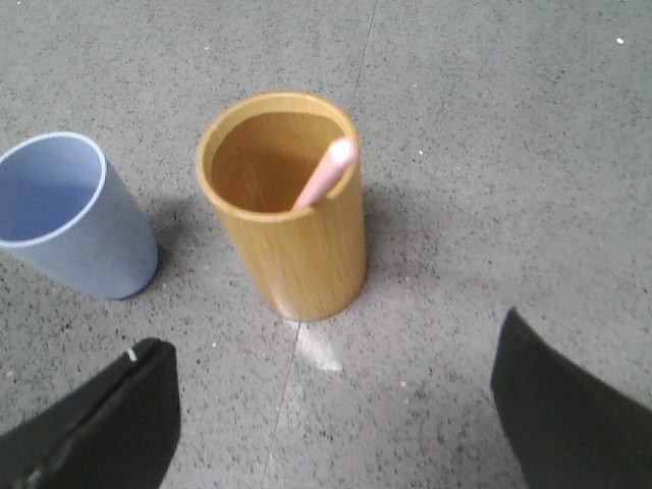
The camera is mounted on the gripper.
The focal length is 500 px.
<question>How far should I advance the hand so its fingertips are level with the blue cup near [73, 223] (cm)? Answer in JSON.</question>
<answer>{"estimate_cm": 15.4}</answer>
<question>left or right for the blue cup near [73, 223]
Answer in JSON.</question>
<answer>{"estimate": "left"}</answer>
